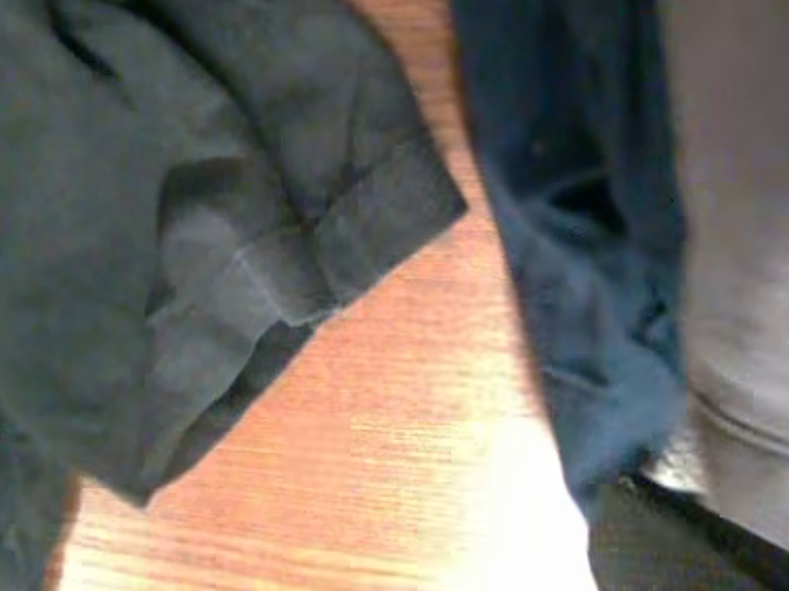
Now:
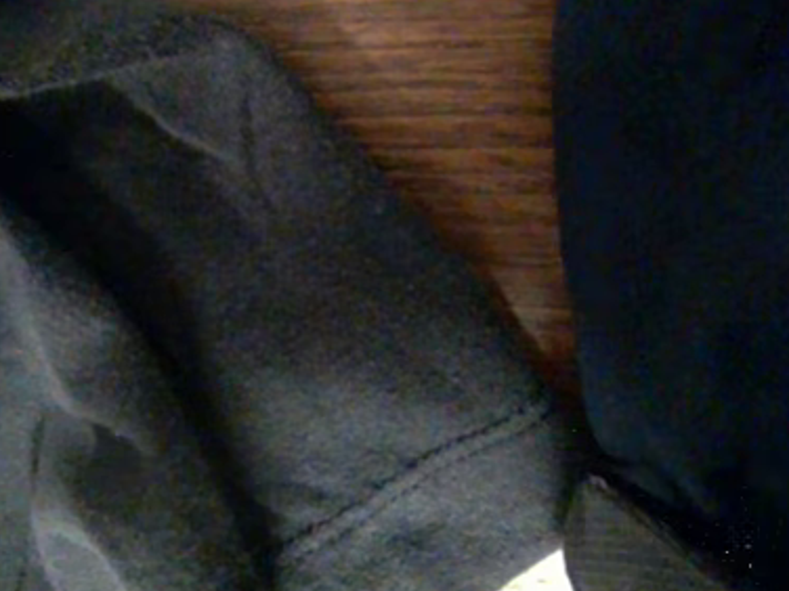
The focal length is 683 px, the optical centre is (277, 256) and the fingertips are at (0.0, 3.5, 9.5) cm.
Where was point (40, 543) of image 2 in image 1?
[167, 254]
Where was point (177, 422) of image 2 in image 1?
[255, 144]
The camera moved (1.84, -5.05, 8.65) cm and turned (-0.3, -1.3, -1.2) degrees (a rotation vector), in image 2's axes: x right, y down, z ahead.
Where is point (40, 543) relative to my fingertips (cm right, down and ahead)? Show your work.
Same point in image 1: (167, 254)
Lens distortion: small
Corrected for the turn = (167, 254) rotated by (0.3, 1.3, 1.2) degrees = (183, 248)
Shift in y = 248 - 543 = -295 px
Pixels from centre = 248 - 256 = -8 px
Depth = (focal length × move down - pixels from centre × move ahead) / shift = (683 × (-5.05) - (-8) × 8.65) / (-295) = (-3449.15 - (-69.2)) / (-295) = -3379.95 / (-295) = 11.5 cm
Right of the camera = (x - centre x) × depth / focal length = (40 - 277) × 11.5 / 683 = -4.0 cm
Down from the camera = (y - centre y) × depth / focal length = (543 - 256) × 11.5 / 683 = 4.8 cm
From the fingertips = (right, down, depth) - fingertips = (-4.0, 4.8, 11.5) - (0.0, 3.5, 9.5) = (-4.0, 1.3, 2.0) cm
Would closing now pinch that exact spot? no
